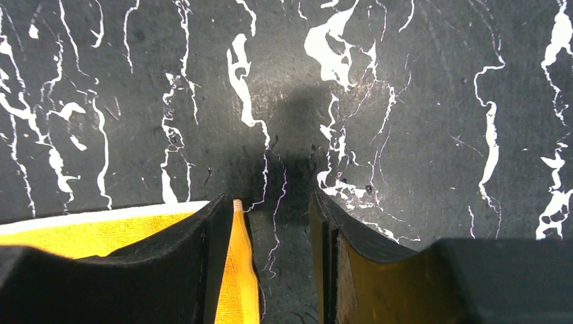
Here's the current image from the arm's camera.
From the camera's viewpoint, the closer of the spot at pixel (x=484, y=207) and the spot at pixel (x=339, y=277) is the spot at pixel (x=339, y=277).
From the viewpoint of this photo, the spot at pixel (x=122, y=29) is 16.8 centimetres away.
The z-distance from the camera to the spot at pixel (x=9, y=234) is 19.3 centimetres.
The front-to-back separation from the spot at pixel (x=197, y=225) back to the spot at pixel (x=299, y=36) is 6.8 centimetres.
